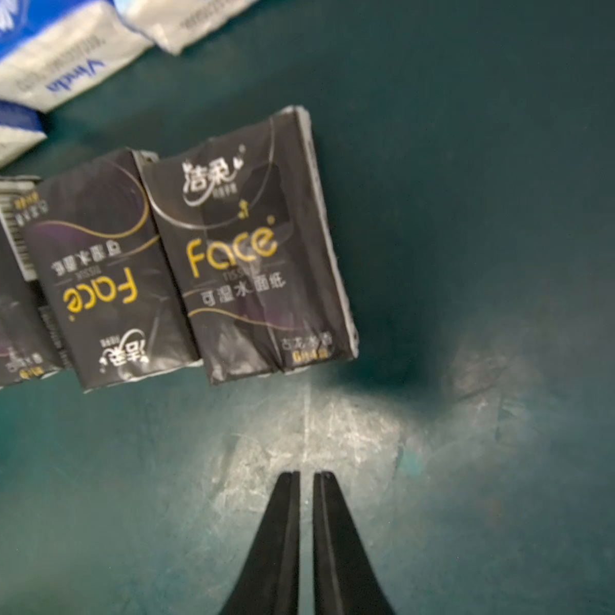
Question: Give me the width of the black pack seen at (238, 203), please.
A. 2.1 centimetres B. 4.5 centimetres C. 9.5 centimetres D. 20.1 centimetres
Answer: B. 4.5 centimetres

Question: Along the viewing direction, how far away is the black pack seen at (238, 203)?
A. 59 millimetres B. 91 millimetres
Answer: B. 91 millimetres

